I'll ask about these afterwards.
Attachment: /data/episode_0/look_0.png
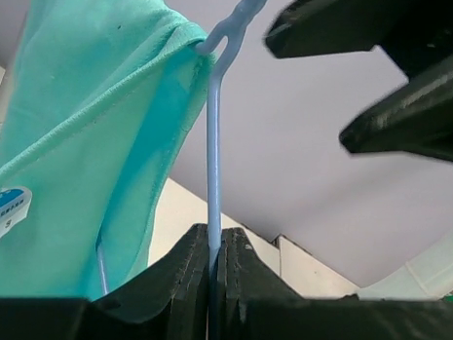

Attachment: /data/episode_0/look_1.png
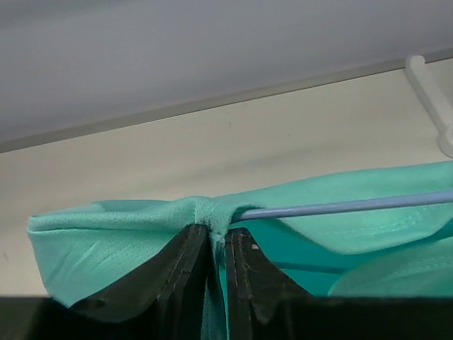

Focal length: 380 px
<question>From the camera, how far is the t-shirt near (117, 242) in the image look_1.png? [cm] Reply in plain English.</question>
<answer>The distance between the lens and the t-shirt near (117, 242) in the image look_1.png is 16.0 cm.</answer>
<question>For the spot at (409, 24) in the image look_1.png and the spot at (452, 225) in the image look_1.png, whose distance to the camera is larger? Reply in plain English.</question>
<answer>Of the spot at (409, 24) in the image look_1.png and the spot at (452, 225) in the image look_1.png, the more distant from the viewpoint is the spot at (409, 24) in the image look_1.png.</answer>
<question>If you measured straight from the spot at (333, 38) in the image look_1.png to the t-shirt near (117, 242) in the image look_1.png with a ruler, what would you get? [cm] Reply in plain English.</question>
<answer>A straight line from the spot at (333, 38) in the image look_1.png to the t-shirt near (117, 242) in the image look_1.png would be 61.5 cm long.</answer>
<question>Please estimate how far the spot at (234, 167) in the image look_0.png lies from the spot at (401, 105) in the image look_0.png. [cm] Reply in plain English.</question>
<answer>The estimated distance from the spot at (401, 105) in the image look_0.png to the spot at (234, 167) in the image look_0.png is 66.8 cm.</answer>
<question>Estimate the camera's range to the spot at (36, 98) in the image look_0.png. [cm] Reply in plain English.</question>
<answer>From where the picture was taken, the spot at (36, 98) in the image look_0.png is about 19.0 cm away.</answer>
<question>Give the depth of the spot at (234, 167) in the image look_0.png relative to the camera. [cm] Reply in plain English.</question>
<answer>From the lens, the spot at (234, 167) in the image look_0.png is about 76.8 cm away.</answer>
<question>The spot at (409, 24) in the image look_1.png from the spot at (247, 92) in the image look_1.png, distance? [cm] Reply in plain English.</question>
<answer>As the crow flies, the spot at (409, 24) in the image look_1.png to the spot at (247, 92) in the image look_1.png is 31.1 cm.</answer>
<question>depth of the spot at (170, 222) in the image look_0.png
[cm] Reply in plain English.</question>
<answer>Relative to the camera, the spot at (170, 222) in the image look_0.png sits at a depth of 63.3 cm.</answer>
